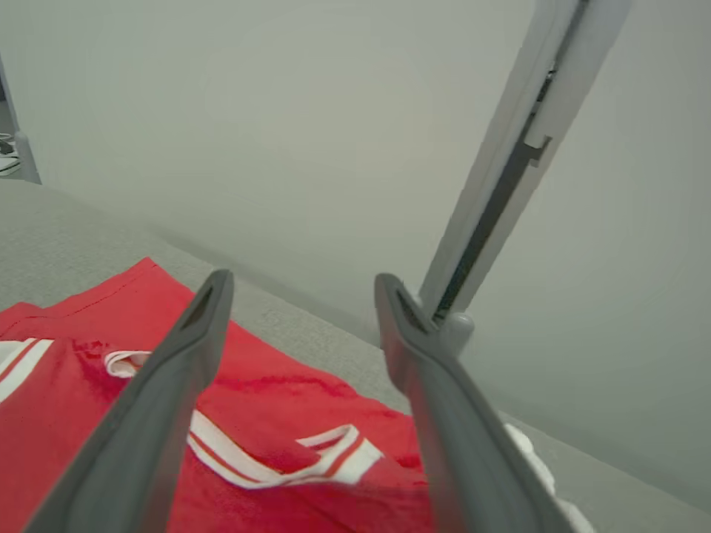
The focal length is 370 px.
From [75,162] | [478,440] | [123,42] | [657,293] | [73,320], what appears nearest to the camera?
[478,440]

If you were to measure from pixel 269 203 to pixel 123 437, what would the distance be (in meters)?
0.56

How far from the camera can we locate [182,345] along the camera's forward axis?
7.6cm

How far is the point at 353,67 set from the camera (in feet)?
1.46

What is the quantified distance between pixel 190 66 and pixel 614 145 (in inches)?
21.81

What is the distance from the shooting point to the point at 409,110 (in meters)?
0.45

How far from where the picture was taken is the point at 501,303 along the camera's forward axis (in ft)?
1.75

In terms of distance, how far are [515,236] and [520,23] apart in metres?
0.23

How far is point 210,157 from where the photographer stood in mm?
586

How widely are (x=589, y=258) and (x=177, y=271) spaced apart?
467 millimetres

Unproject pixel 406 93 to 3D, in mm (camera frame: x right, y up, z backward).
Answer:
(59, 205, -440)

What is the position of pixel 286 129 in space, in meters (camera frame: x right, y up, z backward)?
(-0.099, 0.198, -0.513)

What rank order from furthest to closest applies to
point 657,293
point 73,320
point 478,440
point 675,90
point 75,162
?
1. point 75,162
2. point 657,293
3. point 675,90
4. point 73,320
5. point 478,440

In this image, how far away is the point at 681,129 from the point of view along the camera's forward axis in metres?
0.38

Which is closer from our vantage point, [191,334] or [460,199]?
[191,334]

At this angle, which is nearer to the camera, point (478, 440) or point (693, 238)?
point (478, 440)

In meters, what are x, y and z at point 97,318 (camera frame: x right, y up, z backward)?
(-0.197, -0.040, -0.255)

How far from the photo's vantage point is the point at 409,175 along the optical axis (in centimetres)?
48.4

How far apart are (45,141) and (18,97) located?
10.4 centimetres

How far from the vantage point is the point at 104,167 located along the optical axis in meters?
0.71

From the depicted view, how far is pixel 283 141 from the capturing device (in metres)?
0.52

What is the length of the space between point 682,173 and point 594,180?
0.07 m

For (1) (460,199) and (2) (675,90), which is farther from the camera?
(1) (460,199)
